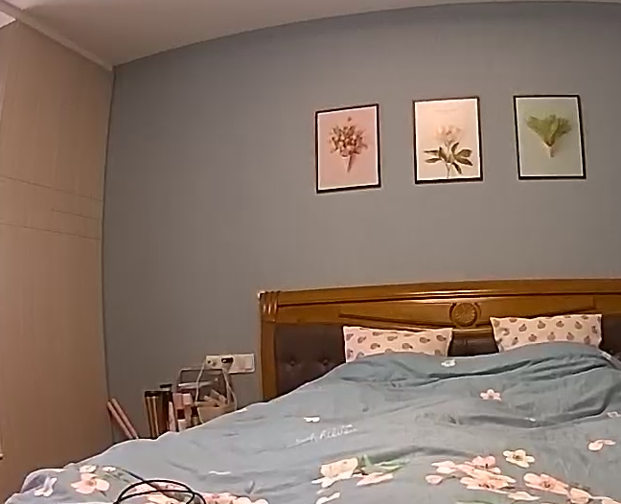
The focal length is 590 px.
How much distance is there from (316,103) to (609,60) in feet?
4.46

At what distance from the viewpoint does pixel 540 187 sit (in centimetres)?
240.4

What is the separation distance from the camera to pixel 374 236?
2599 mm

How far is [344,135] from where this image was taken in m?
2.70

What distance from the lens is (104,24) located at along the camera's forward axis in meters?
2.68

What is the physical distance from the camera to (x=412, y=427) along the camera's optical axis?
1.20m

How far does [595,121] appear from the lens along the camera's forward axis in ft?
7.75

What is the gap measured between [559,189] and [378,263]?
851 mm

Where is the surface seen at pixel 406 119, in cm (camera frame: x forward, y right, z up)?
(262.0, 40.9, 60.8)

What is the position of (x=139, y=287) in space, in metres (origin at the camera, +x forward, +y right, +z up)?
(2.952, -0.882, -0.149)

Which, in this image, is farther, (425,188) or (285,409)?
(425,188)

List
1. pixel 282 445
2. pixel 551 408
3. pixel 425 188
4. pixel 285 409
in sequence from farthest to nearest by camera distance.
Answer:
pixel 425 188, pixel 285 409, pixel 551 408, pixel 282 445

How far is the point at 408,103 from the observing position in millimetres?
2627

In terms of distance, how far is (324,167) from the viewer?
8.894 ft

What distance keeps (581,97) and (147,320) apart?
231.0 centimetres

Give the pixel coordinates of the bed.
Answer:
(449,437)

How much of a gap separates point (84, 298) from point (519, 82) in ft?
7.57

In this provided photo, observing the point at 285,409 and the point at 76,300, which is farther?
the point at 76,300
